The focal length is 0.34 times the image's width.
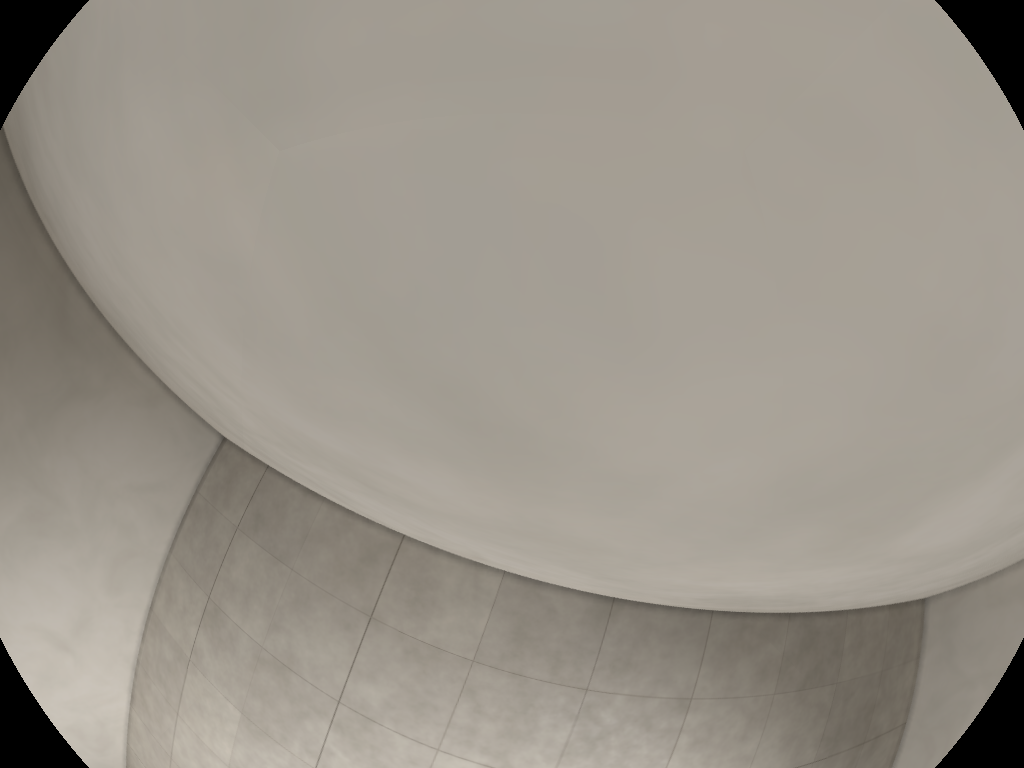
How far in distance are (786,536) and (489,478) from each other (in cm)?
27.2

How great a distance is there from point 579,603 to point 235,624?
5.360 feet

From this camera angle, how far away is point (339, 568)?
1.214m

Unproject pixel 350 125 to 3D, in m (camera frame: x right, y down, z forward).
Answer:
(-0.047, -0.075, 0.072)

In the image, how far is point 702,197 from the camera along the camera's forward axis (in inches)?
2.57

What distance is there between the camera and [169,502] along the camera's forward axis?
118.6cm

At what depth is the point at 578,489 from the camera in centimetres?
23.6

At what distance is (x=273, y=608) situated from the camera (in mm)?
1069

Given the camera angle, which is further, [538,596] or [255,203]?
[538,596]

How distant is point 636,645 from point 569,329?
4.701 feet

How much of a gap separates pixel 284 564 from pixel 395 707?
0.810m

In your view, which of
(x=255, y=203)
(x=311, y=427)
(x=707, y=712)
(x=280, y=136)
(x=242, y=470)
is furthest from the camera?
(x=242, y=470)

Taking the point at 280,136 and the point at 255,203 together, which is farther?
the point at 255,203

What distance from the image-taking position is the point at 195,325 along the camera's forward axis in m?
0.247

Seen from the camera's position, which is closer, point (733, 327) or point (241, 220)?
point (733, 327)

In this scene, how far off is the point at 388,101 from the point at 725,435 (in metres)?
0.176

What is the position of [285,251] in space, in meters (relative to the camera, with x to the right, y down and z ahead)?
(-0.102, -0.060, 0.124)

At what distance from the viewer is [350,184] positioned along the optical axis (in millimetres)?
90

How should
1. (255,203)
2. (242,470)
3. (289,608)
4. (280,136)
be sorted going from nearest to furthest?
(280,136) → (255,203) → (289,608) → (242,470)

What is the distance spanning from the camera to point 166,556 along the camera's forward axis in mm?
1112

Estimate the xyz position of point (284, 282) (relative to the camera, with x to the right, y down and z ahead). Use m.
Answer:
(-0.116, -0.052, 0.143)

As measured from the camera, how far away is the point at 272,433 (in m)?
0.531

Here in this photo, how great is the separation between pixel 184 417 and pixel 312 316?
207.2 cm
